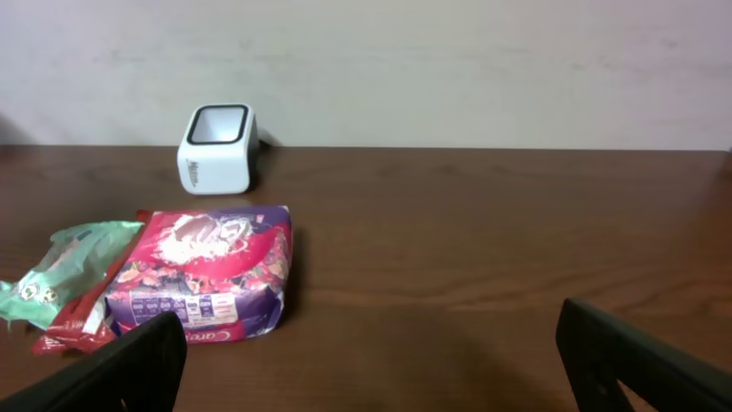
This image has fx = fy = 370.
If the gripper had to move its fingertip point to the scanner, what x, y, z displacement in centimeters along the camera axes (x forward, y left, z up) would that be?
(35.9, 17.8, 10.2)
